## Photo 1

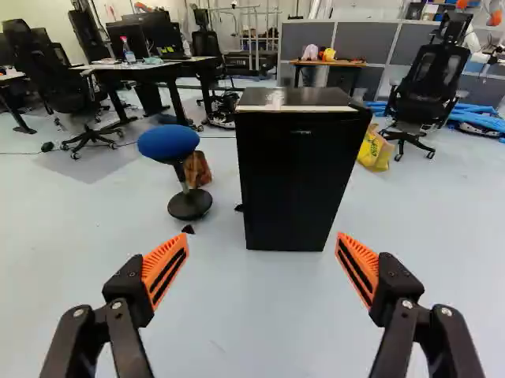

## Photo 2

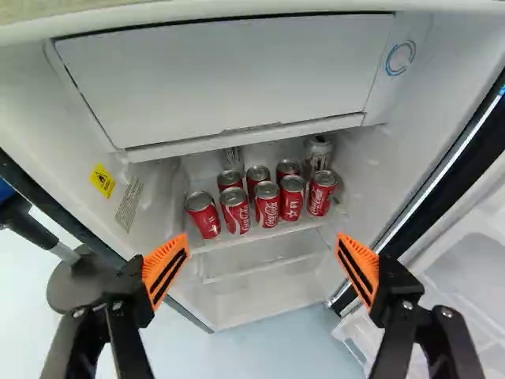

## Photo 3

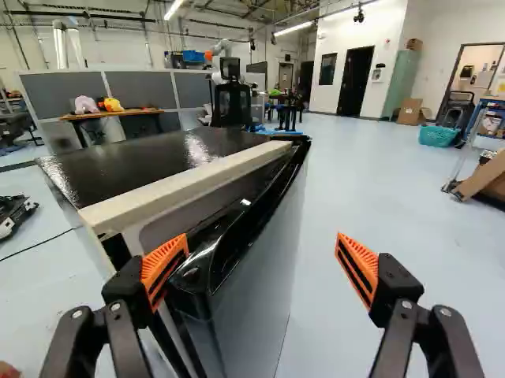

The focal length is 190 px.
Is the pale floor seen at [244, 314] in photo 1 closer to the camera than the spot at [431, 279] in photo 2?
no
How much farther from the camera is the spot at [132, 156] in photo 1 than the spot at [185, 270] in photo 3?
6.1 feet
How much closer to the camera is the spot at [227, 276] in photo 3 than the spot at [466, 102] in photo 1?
8.5 feet
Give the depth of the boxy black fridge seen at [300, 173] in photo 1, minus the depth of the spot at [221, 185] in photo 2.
1.1 feet
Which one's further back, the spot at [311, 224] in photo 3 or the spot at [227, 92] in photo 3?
the spot at [227, 92] in photo 3
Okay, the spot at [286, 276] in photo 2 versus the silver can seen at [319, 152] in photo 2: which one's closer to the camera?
the silver can seen at [319, 152] in photo 2
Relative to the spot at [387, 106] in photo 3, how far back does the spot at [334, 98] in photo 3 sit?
3.5 feet
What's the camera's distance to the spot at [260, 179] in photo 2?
1.4 feet
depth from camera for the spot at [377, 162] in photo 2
1.1 feet
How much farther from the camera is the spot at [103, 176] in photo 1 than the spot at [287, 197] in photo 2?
4.3 feet
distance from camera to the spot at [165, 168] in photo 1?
6.0 feet
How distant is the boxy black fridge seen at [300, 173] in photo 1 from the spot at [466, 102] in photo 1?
12.5 feet
